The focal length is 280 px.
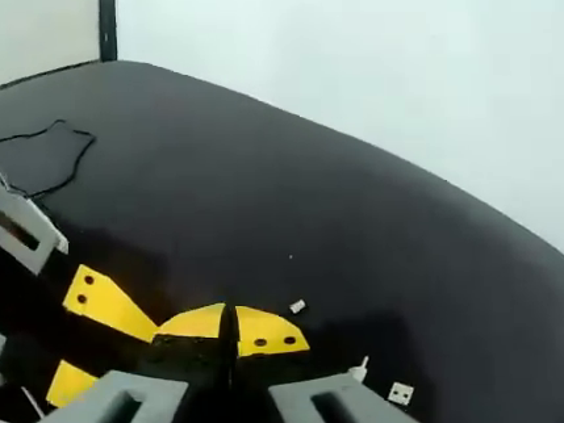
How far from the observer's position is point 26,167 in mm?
184

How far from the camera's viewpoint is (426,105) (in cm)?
27.1

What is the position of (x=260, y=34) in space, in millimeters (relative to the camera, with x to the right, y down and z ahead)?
(-22, -257, 344)

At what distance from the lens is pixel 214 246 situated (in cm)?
17.1

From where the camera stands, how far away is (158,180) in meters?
0.211

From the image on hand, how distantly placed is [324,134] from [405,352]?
0.882 ft

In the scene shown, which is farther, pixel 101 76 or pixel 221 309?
pixel 101 76

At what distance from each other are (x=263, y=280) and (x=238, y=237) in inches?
1.48

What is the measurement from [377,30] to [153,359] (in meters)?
0.351

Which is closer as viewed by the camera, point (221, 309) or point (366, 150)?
point (221, 309)

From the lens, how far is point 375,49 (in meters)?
0.272

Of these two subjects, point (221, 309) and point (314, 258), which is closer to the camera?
point (221, 309)

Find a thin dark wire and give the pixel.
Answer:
(33,145)

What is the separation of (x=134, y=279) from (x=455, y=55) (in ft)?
1.161

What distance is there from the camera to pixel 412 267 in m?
0.182

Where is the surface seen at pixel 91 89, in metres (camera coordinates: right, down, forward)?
(-0.334, -0.213, 0.369)

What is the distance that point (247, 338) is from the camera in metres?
0.084

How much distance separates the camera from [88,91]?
36.3 cm
